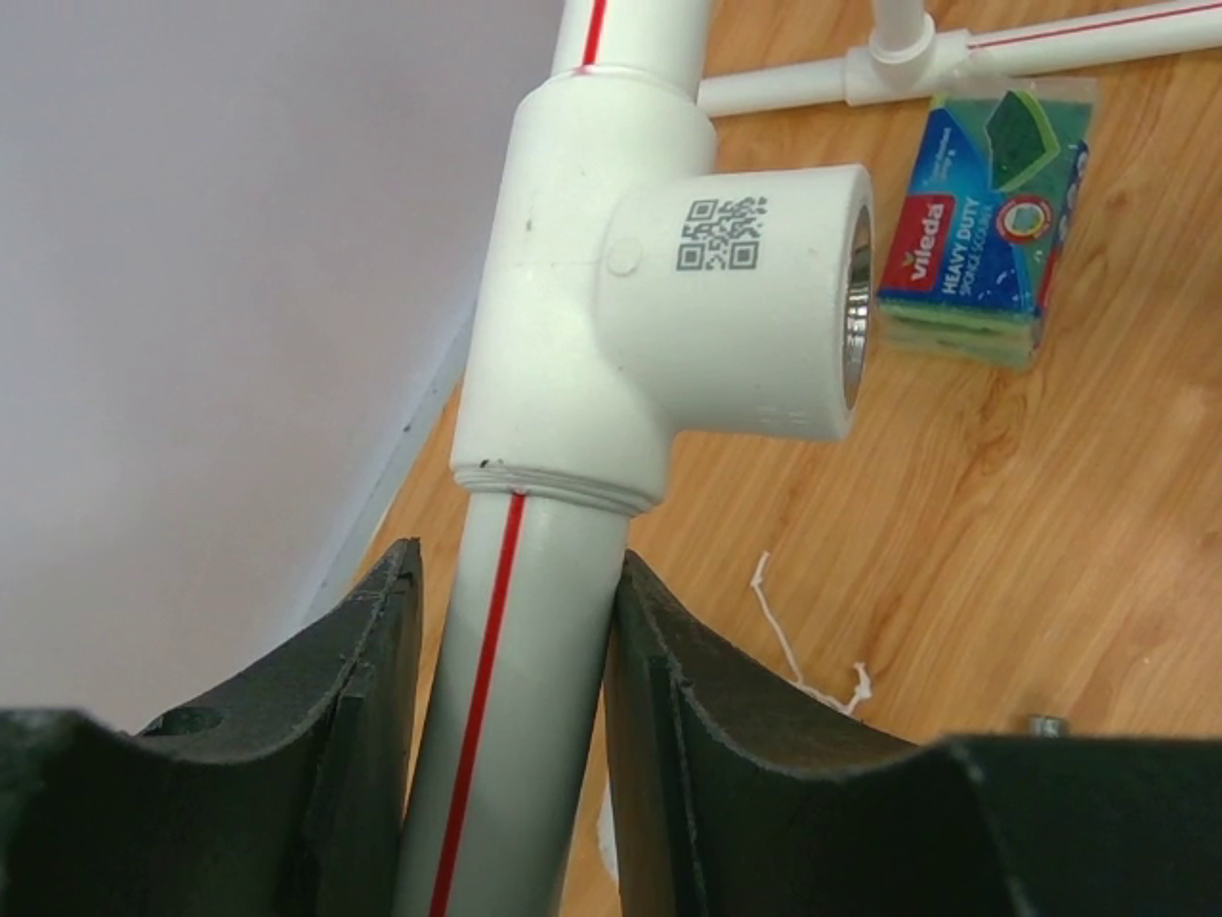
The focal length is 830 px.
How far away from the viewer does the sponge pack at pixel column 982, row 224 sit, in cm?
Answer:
About 40.5 cm from the camera.
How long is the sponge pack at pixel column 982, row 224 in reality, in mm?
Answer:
138 mm, roughly.
